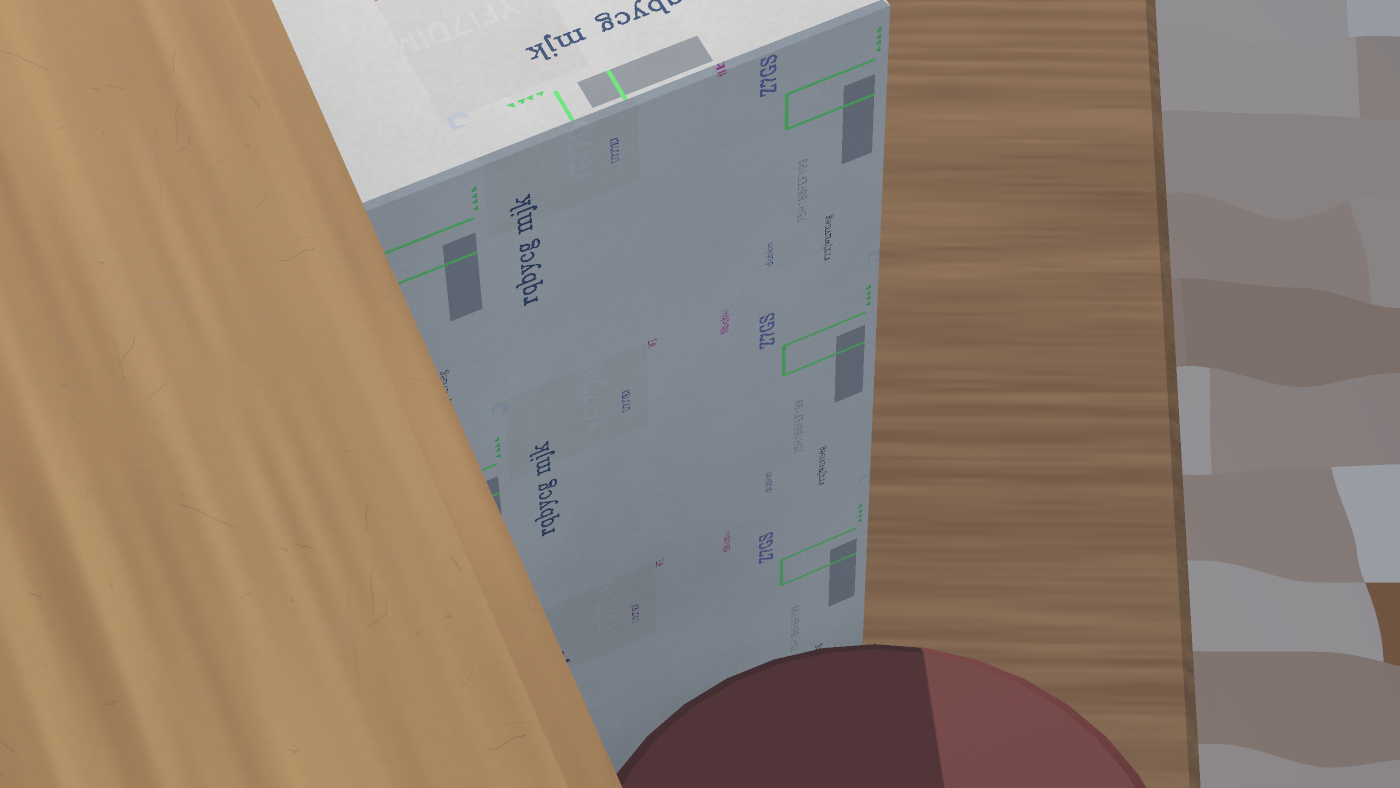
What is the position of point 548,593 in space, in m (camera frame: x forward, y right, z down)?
(0.600, -0.022, 0.029)

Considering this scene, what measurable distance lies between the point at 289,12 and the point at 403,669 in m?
0.200

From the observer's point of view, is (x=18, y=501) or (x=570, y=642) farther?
(x=570, y=642)

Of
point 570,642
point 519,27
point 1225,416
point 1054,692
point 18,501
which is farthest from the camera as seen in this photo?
point 1225,416

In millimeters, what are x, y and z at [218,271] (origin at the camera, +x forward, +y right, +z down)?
(362, -42, -11)

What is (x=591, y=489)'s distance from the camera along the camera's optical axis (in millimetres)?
583

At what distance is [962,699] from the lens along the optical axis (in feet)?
1.823

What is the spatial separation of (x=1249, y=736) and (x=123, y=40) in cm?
120.4

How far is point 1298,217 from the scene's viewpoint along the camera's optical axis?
1674mm

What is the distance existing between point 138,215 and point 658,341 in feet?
0.660

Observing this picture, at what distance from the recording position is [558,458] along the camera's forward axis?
573 millimetres

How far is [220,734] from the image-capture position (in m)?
0.336

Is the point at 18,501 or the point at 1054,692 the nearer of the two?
the point at 18,501

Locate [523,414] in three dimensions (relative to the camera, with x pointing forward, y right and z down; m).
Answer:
(0.560, -0.024, 0.003)

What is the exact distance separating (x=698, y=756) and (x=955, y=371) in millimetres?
172

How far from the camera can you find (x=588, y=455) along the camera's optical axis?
576 mm

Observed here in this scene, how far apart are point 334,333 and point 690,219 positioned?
0.188m

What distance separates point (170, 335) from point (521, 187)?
16.4cm

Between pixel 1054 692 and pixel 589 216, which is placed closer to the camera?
pixel 589 216

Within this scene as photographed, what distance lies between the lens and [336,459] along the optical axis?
0.351 metres

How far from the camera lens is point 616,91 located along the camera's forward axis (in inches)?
20.37

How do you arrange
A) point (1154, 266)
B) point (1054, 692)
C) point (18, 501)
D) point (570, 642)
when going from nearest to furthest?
point (18, 501) → point (570, 642) → point (1054, 692) → point (1154, 266)

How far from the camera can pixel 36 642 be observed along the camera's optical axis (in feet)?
1.119
